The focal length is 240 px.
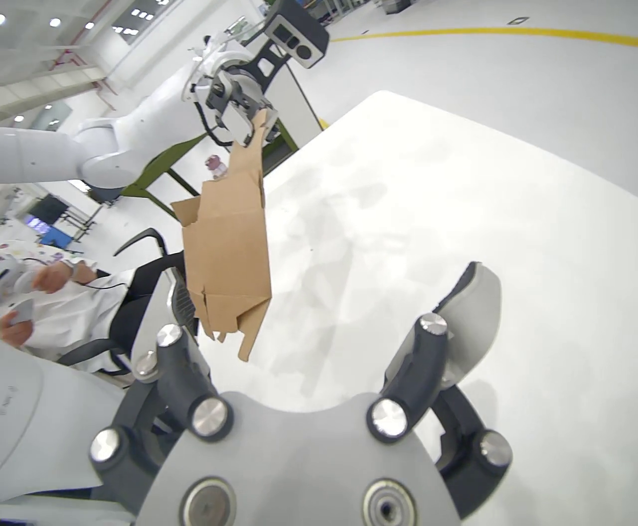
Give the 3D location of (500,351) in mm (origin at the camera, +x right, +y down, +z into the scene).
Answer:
(164, 85, 195)

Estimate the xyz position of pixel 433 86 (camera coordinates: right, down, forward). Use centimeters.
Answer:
(89.7, -122.7, 166.4)

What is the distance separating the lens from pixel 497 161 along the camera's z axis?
29.7 cm

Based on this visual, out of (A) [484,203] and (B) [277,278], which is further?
(B) [277,278]

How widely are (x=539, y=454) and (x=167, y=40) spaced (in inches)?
277.01

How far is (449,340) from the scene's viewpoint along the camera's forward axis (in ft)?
0.250

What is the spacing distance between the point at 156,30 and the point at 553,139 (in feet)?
22.166

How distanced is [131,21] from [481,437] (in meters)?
7.412

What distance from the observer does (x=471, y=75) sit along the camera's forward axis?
1.498 metres

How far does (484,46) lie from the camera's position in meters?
1.621

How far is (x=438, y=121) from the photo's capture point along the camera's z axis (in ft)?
1.342

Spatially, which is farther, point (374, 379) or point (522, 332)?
point (374, 379)

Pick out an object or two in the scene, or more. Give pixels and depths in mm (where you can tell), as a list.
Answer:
- carton [226,253]
- white coat [75,299]: 716 mm

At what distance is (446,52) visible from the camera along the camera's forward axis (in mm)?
1850

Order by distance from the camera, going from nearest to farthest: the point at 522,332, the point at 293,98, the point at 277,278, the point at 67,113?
the point at 522,332 < the point at 277,278 < the point at 293,98 < the point at 67,113

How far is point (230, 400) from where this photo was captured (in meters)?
0.061

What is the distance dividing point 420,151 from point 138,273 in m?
0.945

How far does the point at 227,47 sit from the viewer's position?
0.314 meters
